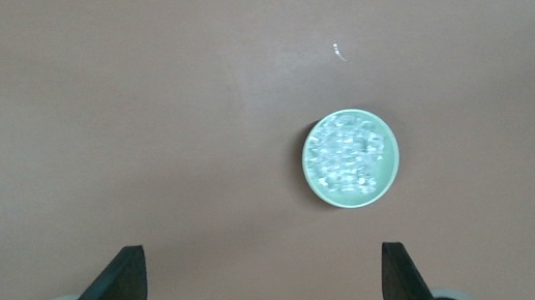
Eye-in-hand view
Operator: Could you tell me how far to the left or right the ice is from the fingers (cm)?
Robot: Right 9.5cm
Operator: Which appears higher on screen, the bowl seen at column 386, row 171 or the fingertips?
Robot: The bowl seen at column 386, row 171
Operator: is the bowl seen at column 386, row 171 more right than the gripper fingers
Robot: Yep
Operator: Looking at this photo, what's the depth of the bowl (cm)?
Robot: About 56.5cm
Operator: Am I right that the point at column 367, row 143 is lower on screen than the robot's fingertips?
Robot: Nope
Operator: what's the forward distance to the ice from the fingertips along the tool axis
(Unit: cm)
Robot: About 39.9cm
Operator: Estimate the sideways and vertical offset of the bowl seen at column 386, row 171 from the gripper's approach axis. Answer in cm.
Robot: Right 14.9cm, down 8.0cm
